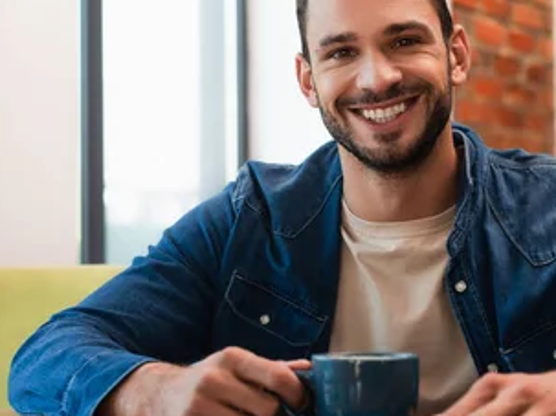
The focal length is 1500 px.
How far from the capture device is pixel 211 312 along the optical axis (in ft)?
6.16

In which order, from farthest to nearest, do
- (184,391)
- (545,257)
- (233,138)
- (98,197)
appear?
1. (233,138)
2. (98,197)
3. (545,257)
4. (184,391)

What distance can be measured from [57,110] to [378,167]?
3.63 feet

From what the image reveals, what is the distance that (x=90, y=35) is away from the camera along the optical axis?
11.0 ft

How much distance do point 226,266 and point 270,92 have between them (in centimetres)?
211

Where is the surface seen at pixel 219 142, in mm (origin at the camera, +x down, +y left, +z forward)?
(-173, 154, 3913)

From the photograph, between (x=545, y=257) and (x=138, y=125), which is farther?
(x=138, y=125)

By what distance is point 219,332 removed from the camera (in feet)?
6.04

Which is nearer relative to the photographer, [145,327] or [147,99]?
[145,327]

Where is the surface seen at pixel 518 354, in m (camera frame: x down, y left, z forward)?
(0.17, -0.28, 1.72)

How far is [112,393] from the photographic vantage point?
1.42m

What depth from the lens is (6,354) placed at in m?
2.24

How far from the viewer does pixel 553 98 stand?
4805 mm

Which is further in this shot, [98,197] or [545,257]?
[98,197]

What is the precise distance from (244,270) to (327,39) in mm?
300

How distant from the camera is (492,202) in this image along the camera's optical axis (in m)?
1.78

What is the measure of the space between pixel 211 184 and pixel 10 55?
1258 millimetres

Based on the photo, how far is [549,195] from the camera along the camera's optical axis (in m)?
1.78

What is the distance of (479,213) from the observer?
177 cm

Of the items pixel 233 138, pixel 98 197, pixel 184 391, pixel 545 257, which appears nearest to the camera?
pixel 184 391

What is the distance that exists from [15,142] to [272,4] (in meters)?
1.40

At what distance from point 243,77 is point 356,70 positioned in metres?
2.17

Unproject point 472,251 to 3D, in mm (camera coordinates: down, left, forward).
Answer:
(51, -226, 1747)
